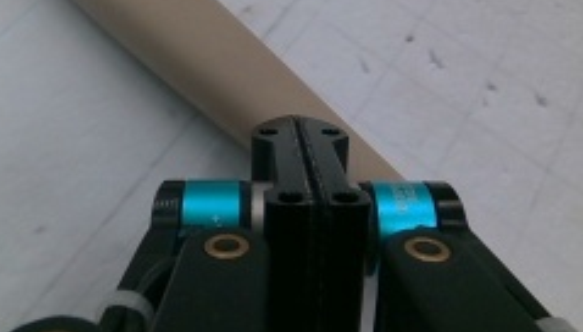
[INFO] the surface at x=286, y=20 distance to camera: 0.14 m.
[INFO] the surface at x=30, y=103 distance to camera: 0.11 m.
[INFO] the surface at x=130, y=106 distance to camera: 0.12 m.
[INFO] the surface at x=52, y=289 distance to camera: 0.10 m.
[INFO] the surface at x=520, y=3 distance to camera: 0.16 m.
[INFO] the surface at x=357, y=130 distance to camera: 0.13 m.
